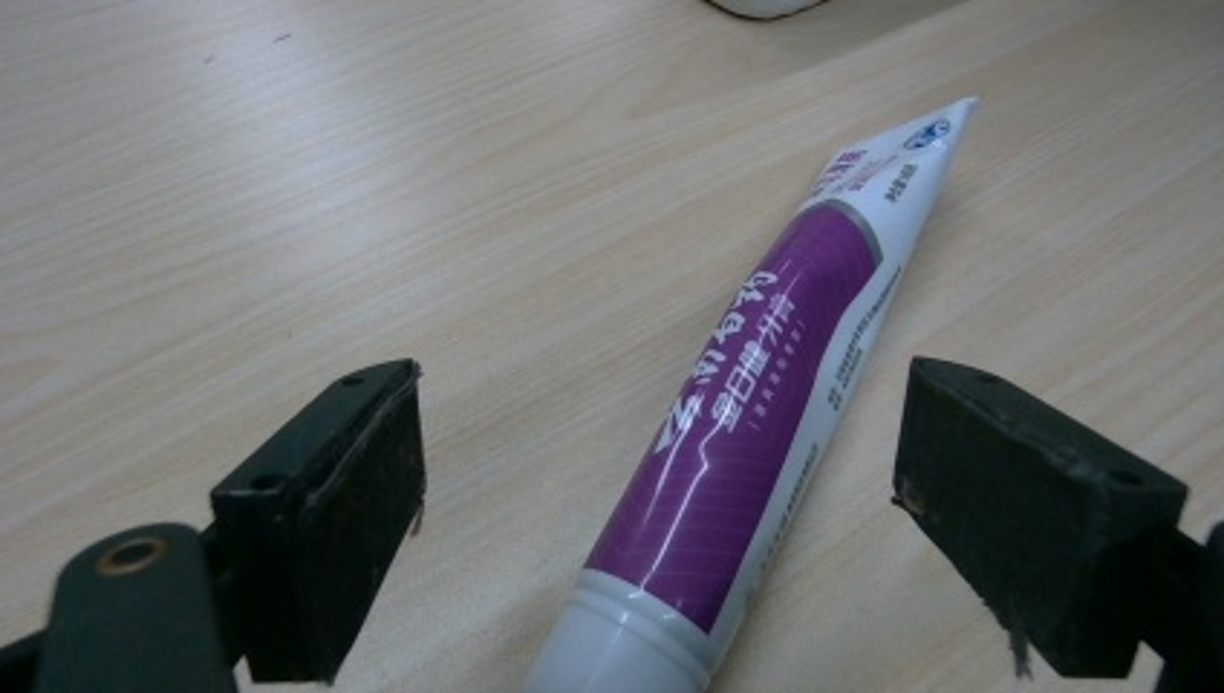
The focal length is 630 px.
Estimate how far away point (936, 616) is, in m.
0.124
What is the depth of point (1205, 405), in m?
0.152
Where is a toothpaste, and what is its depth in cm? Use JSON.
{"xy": [766, 391], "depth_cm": 12.5}
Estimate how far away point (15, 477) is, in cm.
15.1
